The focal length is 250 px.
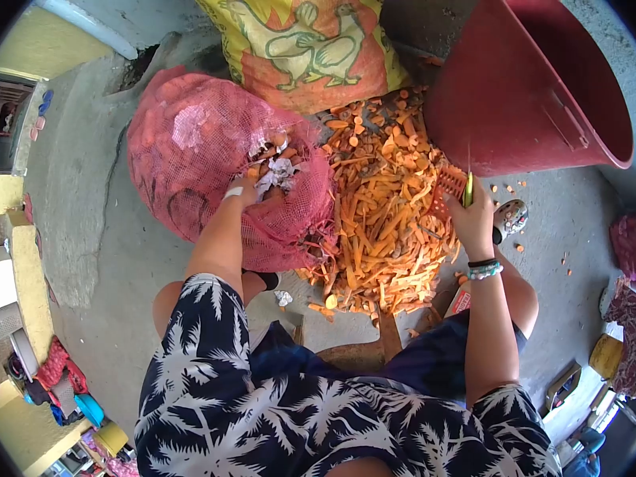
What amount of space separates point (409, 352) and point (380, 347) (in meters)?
0.096

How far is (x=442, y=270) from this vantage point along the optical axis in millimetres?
701

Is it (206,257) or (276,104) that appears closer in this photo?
(206,257)

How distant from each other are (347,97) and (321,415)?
662mm

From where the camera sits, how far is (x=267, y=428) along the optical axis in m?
0.135

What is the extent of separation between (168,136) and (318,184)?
39.1 centimetres

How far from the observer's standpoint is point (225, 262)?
313mm

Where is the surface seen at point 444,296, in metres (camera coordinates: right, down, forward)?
(0.414, 0.188, 0.710)

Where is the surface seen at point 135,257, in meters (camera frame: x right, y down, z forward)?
(-0.778, 0.077, 0.827)

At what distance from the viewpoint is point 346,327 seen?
74.6cm

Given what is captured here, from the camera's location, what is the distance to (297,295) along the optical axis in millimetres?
760

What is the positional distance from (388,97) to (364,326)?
0.740 m

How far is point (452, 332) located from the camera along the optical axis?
1.098ft

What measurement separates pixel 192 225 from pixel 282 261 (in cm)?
26.1

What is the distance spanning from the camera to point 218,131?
1.631ft

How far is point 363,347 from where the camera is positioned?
1.514 feet

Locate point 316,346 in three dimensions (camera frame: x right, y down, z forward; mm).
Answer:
(-6, 361, 760)

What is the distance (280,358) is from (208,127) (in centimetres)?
50.5

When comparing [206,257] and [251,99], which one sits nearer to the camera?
[206,257]

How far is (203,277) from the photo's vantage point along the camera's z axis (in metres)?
0.259
